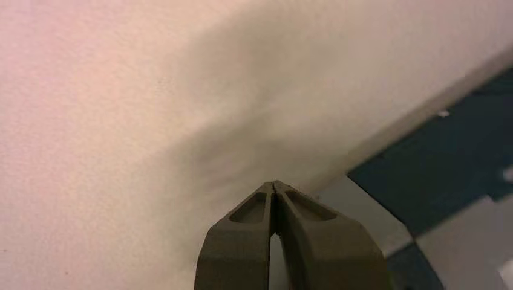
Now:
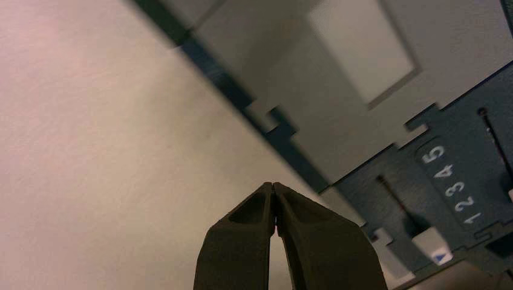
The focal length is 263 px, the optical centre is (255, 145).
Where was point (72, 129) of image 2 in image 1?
[143, 238]
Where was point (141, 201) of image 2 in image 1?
out of view
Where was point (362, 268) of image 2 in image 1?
on the gripper
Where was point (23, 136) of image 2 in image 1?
[92, 234]
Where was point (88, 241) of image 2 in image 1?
out of view
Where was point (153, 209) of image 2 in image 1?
out of view
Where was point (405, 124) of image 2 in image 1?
out of view
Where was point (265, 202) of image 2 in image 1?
on the gripper
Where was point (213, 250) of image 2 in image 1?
on the gripper
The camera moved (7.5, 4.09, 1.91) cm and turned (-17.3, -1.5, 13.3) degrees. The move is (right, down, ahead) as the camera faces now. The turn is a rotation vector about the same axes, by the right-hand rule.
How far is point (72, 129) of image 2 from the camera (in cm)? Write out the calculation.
In image 1: (143, 238)
Lens distortion: small
With the camera's turn undone = (143, 238) rotated by (17.3, 1.5, -13.3) degrees = (172, 175)
Disparity in x = 172 - 72 = 100 px
Pixels from centre = 172 - 255 = -83 px
Depth = (focal length × move right - pixels from centre × move ahead) / disparity = (263 × 7.5 - (-83) × 1.91) / 100 = (1972.5 - (-158.53)) / 100 = 2131.03 / 100 = 21.3 cm
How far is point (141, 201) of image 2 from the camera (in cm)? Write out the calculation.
In image 1: out of view, so can't triangulate
Estimated depth ≈ 24.5 cm
